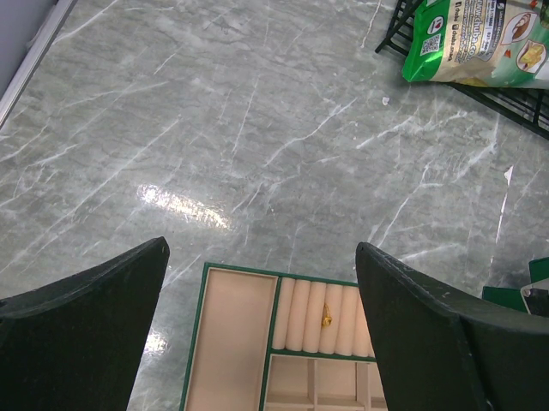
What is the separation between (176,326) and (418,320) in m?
0.257

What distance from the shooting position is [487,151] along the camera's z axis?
39.6cm

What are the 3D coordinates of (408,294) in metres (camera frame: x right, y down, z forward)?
(0.037, 0.023, 0.090)

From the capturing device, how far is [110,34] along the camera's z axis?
1.049ft

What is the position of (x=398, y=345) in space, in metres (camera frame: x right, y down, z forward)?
(0.037, 0.040, 0.097)

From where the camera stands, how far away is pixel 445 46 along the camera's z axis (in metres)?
0.313

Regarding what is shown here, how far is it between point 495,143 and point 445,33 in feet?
0.527

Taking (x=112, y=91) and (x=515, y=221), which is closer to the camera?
(x=112, y=91)

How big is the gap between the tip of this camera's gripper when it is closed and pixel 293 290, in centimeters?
16.9

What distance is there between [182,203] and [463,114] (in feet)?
1.113

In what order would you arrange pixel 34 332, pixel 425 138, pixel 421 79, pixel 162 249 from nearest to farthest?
1. pixel 34 332
2. pixel 162 249
3. pixel 421 79
4. pixel 425 138

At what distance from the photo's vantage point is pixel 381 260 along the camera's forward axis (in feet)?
0.381

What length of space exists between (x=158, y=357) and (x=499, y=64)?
1.374ft

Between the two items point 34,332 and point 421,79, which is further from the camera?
point 421,79

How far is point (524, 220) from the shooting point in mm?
393

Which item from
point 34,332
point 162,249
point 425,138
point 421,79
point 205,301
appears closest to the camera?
point 34,332

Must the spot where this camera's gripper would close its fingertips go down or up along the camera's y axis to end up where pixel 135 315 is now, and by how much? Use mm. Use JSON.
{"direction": "down", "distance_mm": 21}

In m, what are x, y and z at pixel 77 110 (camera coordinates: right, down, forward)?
(-0.179, -0.089, 0.304)

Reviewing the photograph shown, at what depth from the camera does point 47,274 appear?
28.1 cm

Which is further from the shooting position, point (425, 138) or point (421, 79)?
point (425, 138)

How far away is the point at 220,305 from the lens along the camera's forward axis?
0.305m

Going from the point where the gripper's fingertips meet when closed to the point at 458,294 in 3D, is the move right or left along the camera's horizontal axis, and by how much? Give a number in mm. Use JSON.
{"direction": "right", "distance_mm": 54}

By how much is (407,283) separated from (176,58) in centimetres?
32.0

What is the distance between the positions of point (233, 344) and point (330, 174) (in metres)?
0.191

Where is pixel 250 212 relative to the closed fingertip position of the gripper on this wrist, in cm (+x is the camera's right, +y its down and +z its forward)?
(-1.6, -1.3, 17.5)

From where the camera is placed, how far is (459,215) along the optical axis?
375 millimetres

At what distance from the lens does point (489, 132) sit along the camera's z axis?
1.313 feet
